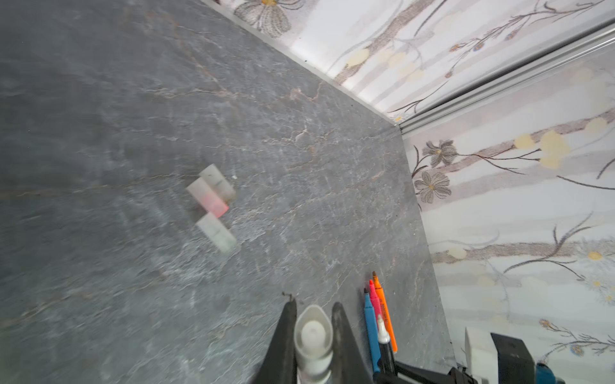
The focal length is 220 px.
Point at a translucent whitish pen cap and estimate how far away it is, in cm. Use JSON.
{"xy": [312, 336], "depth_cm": 7.1}
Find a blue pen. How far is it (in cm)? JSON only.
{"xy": [370, 315], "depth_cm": 31.3}
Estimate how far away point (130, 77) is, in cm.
17.4
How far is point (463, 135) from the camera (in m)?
0.649
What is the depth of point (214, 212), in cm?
18.7
